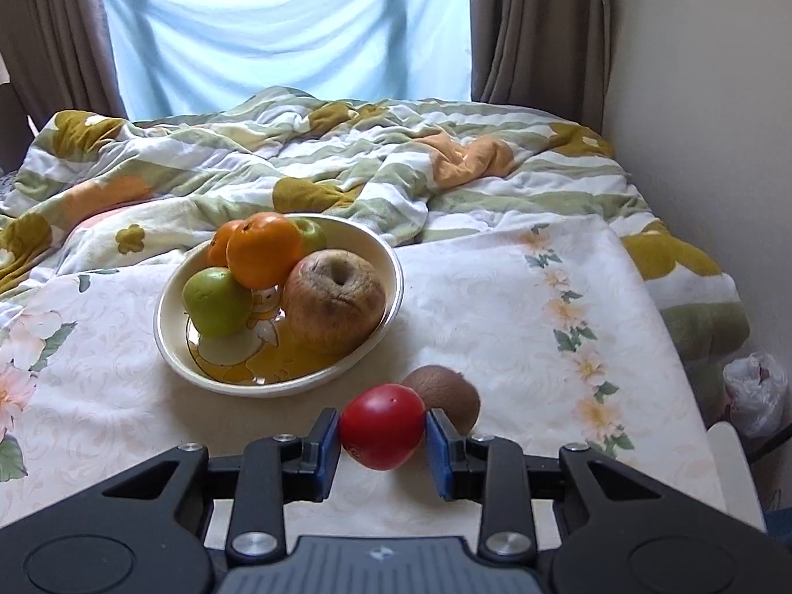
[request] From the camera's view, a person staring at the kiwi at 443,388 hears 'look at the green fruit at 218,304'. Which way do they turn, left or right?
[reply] left
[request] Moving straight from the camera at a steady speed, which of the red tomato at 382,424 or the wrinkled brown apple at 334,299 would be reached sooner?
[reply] the red tomato
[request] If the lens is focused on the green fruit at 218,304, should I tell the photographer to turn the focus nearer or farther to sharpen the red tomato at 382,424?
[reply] nearer
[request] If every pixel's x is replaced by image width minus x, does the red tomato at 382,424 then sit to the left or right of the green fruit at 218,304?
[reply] left
